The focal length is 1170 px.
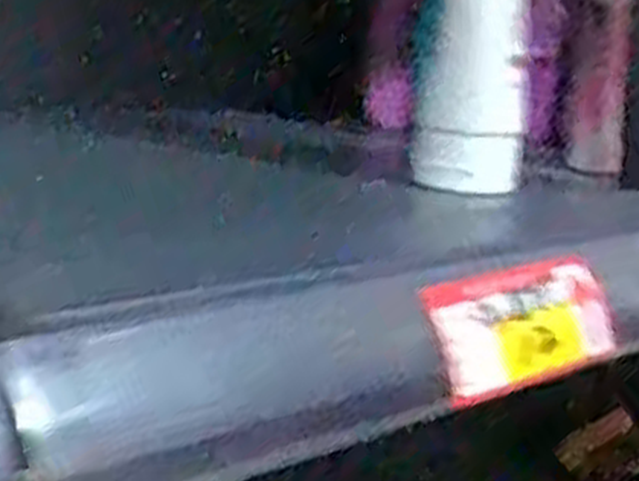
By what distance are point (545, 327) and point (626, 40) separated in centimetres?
20.4

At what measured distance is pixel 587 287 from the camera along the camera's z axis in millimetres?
408

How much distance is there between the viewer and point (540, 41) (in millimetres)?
685

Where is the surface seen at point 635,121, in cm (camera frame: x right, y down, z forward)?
(14.7, -5.5, 53.7)

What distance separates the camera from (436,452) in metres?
0.821

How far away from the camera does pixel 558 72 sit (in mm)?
673

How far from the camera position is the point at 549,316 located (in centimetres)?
39.1

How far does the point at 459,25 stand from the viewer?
48.5cm

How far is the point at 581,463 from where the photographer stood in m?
0.813

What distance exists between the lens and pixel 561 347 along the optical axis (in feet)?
1.294

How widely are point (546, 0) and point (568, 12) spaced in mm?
23

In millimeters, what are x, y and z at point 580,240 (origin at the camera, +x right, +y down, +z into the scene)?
(138, 0, 613)

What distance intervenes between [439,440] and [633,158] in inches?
13.21

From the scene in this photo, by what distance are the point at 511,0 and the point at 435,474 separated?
423 mm

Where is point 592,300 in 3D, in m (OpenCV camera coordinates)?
(0.096, 0.021, 0.408)

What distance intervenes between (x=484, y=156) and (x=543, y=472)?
1.277 ft

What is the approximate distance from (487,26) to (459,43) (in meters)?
0.013

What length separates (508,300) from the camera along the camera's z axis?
0.381 meters
